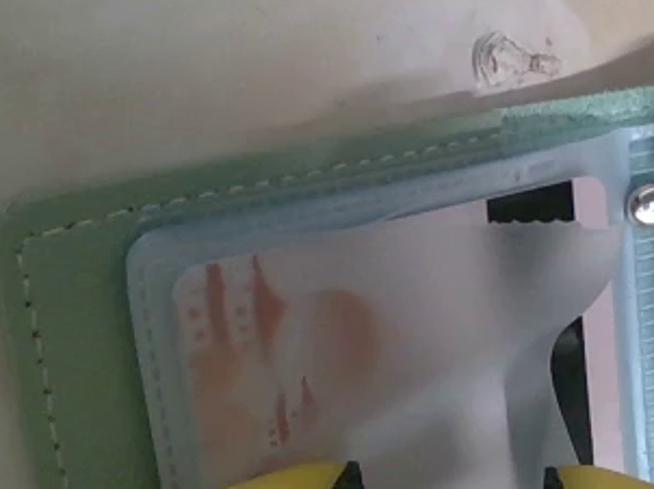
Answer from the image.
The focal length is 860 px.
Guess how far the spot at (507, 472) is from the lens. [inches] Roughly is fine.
4 in or so.
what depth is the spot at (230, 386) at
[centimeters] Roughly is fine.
It's 9 cm away.
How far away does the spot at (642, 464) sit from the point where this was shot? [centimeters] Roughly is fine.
It's roughly 12 cm from the lens.
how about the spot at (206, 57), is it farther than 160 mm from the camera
Nope
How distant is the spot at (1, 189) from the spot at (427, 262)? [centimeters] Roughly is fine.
Around 4 cm, point to point.
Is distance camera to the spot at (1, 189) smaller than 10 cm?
Yep
